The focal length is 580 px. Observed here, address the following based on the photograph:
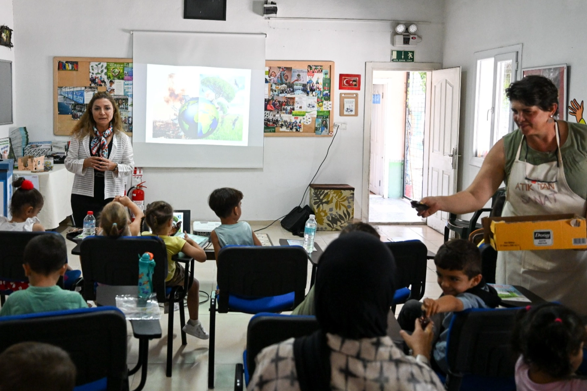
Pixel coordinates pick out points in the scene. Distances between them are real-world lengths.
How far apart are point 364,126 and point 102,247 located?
5.10 m

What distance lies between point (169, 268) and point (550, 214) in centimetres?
200

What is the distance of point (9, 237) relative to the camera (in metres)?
2.98

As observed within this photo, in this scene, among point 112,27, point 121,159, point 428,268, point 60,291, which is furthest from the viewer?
point 112,27

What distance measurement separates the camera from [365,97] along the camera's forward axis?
7.53 meters

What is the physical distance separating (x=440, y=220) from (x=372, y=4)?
9.37 feet

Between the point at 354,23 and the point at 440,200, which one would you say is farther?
the point at 354,23

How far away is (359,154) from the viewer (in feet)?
25.0

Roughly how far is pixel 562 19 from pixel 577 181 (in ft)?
9.67

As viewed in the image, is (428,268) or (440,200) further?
(428,268)

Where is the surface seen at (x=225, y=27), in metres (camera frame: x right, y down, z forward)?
(-0.84, -2.07, 7.19)

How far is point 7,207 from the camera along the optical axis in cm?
517

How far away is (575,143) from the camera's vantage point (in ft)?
8.11

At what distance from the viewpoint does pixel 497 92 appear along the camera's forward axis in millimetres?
6181

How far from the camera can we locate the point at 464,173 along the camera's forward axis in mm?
6869

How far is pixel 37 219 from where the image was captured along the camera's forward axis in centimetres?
362

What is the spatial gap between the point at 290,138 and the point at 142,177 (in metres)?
1.92

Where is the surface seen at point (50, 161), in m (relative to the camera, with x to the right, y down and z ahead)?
(-2.66, -0.38, 6.35)

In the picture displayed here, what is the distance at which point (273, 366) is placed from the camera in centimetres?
120

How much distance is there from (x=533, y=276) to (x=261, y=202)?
5.14 meters

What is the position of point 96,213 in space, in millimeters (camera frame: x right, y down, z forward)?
(-1405, 131, 4146)

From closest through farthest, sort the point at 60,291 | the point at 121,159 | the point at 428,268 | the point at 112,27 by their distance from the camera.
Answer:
the point at 60,291 < the point at 121,159 < the point at 428,268 < the point at 112,27

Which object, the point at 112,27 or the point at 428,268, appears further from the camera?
the point at 112,27
